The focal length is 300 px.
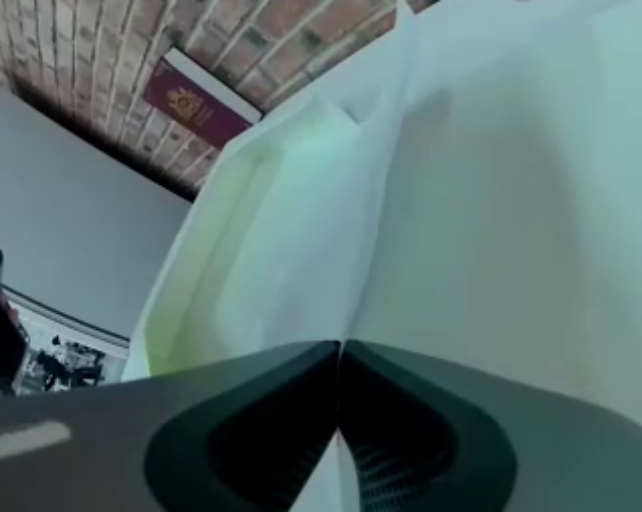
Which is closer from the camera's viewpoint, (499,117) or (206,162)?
(499,117)

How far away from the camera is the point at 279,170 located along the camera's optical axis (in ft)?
1.238

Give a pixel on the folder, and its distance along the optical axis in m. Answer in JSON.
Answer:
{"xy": [178, 289], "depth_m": 0.402}

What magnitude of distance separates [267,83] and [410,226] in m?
0.431

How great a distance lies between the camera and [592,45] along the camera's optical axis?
11.0 cm

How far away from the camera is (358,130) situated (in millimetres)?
267

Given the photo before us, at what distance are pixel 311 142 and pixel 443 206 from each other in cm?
19.7

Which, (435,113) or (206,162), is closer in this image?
(435,113)

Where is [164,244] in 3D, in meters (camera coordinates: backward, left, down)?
(-0.938, 0.501, -0.023)

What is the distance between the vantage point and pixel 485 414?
0.212 feet

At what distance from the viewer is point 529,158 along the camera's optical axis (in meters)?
0.133

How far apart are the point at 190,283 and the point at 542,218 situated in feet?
1.340

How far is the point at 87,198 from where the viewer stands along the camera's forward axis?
2.569 ft

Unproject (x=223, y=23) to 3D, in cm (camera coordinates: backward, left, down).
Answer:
(-36.8, 15.7, -34.4)

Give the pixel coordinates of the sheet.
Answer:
(315, 226)

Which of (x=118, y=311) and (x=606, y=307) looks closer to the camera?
(x=606, y=307)

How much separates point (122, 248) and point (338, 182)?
0.852 meters

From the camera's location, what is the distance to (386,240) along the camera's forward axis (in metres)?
0.194

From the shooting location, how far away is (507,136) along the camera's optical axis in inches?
5.76
